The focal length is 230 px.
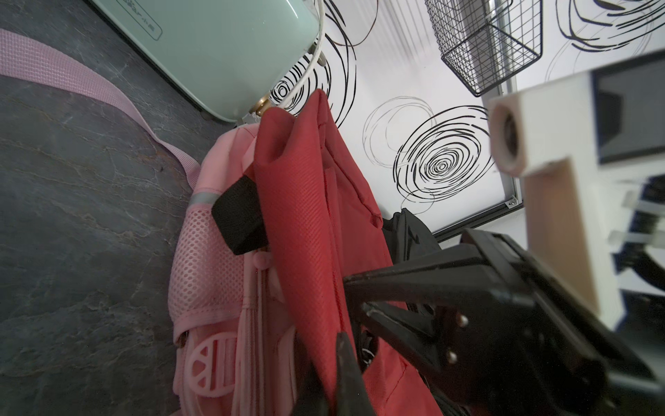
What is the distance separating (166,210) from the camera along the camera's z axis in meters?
0.197

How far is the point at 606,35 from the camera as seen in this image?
481mm

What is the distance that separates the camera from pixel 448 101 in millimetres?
566

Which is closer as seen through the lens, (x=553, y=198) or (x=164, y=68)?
(x=553, y=198)

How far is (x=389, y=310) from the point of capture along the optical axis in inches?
5.42

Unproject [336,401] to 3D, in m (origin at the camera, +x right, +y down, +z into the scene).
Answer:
(0.001, 0.050, 0.065)

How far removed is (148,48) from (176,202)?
14.9 centimetres

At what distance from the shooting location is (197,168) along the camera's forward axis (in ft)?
0.772

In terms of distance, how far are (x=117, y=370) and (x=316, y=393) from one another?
0.473 feet

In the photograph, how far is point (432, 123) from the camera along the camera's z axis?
1.979 feet

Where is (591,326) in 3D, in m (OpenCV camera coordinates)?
(0.092, 0.038, 0.082)

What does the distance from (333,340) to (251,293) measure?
10.5 cm

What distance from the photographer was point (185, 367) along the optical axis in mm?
137

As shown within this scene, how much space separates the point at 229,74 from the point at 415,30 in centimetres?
40.0

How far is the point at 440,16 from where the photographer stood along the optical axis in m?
0.436

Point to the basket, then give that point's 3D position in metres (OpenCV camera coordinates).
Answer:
(482, 47), at (0.284, -0.285, 0.436)

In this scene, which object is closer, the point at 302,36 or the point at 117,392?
the point at 117,392

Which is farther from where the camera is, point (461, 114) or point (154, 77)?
point (461, 114)

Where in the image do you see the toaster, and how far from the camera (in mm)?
(222, 47), 232 mm
